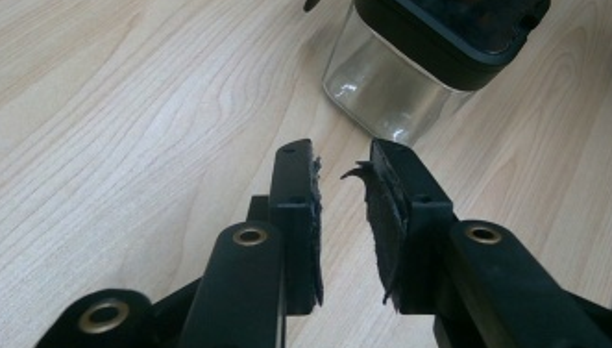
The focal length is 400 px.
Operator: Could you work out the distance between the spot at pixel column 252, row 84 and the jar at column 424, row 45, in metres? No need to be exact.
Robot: approximately 0.11 meters
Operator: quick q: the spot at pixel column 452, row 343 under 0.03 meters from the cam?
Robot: no
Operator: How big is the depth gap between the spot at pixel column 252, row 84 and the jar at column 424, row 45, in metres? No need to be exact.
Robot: approximately 0.07 meters
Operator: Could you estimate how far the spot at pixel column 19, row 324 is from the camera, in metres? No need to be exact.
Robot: approximately 0.17 meters
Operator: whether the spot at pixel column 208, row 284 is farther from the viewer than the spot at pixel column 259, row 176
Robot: no
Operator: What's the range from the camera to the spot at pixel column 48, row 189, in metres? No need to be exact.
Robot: approximately 0.19 meters
